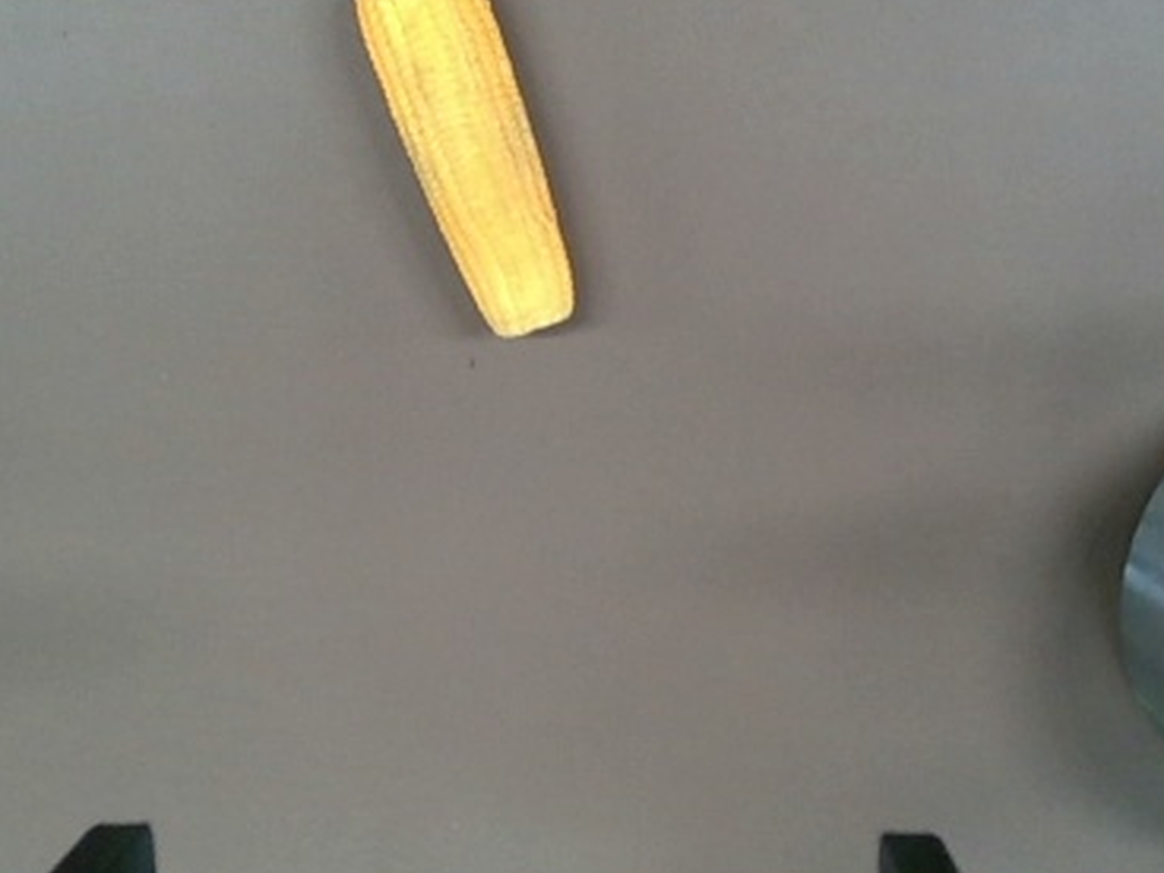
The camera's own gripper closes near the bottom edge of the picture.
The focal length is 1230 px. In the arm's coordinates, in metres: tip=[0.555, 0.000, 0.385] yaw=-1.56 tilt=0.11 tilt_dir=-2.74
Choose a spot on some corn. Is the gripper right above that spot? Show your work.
Corn: at (422, 7)
Spot straight below the gripper: (537, 361)
Gap right in the image ≈ -0.039 m
Gap up in the image ≈ 0.144 m
Image right, in the arm's axes = (cos(yaw), sin(yaw)) = (cos(-1.56), sin(-1.56)) = (0.011, -1.000)
Image up, in the arm's axes = (-sin(yaw), cos(yaw)) = (1.000, 0.011)
Move = gap right × image right + gap up × image up = -0.039 × (0.011, -1.000) + 0.144 × (1.000, 0.011) = (0.144, 0.041) m
Goal = tip + move = (0.555, 0.000) + (0.144, 0.041) = (0.699, 0.041) m
Distance to move = √(0.144² + 0.041²) = 0.150 m
Lined up (within 0.02 m)? 0.150 ≥ 0.02, so no
